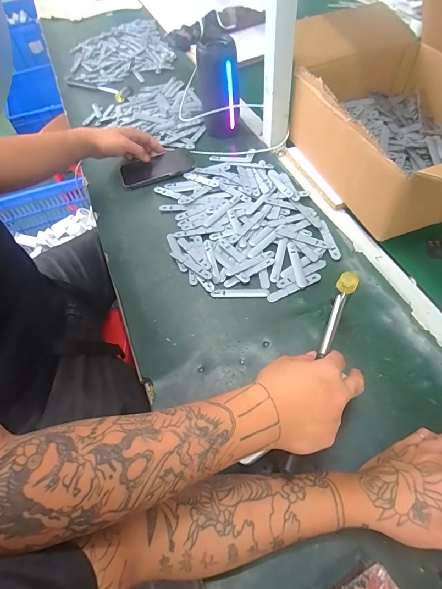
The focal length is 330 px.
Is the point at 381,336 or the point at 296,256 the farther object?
the point at 296,256

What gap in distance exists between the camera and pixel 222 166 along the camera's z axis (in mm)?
730

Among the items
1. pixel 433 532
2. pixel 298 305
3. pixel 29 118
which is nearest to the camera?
pixel 433 532

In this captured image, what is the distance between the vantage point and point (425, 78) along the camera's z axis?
699mm

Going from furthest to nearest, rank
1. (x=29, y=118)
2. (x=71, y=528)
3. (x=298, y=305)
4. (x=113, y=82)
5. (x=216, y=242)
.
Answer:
(x=29, y=118)
(x=113, y=82)
(x=216, y=242)
(x=298, y=305)
(x=71, y=528)

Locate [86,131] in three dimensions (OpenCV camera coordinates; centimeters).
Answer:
(-27.0, -32.8, 67.1)

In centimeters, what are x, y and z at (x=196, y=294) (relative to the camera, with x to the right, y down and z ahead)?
(-4.1, 0.0, 55.6)

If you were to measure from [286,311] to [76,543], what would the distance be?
14.95 inches

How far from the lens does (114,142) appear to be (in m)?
0.671

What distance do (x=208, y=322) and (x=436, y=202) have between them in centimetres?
40.4

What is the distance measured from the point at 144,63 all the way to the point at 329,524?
1.258m

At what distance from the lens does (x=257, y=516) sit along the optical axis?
333 millimetres

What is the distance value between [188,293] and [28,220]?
1128mm

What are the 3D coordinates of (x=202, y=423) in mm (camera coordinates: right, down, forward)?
(-16, 112, 287)

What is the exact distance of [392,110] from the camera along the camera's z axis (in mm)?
707

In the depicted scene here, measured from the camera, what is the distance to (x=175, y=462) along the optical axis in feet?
0.886

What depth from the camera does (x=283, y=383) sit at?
0.334m

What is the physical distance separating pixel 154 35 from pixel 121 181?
0.802 m

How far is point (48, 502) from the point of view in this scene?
0.234 m

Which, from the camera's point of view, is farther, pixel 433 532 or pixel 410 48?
pixel 410 48

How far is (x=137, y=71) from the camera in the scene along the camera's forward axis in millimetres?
1040

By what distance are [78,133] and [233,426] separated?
0.645 metres

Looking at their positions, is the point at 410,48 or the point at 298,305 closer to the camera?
the point at 298,305
